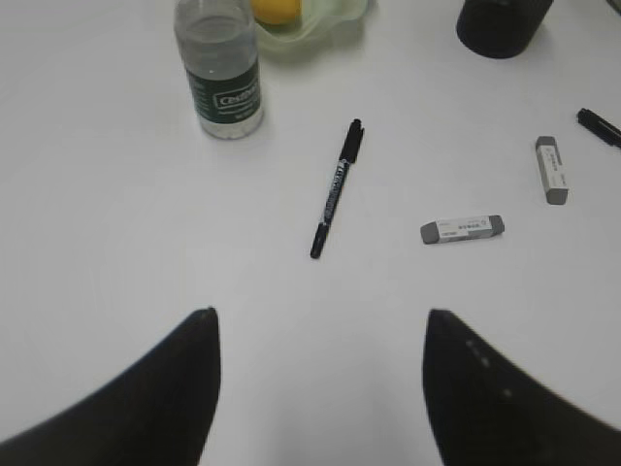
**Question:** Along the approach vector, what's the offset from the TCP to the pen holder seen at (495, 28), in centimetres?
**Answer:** about 40.1 cm

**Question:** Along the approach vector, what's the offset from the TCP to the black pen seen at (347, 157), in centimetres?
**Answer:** about 30.4 cm

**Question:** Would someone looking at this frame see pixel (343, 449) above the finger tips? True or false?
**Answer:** false

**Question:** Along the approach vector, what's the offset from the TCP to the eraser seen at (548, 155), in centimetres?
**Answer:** about 31.4 cm

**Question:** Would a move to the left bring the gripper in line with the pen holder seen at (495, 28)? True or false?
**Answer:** false

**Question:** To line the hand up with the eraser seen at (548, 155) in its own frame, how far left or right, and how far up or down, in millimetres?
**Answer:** right by 204 mm / down by 30 mm

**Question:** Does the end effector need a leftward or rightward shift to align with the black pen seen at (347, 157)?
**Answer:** right

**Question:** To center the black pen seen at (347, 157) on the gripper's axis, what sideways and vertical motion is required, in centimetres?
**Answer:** right by 2.8 cm / down by 2.9 cm

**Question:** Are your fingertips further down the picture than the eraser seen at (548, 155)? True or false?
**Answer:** true

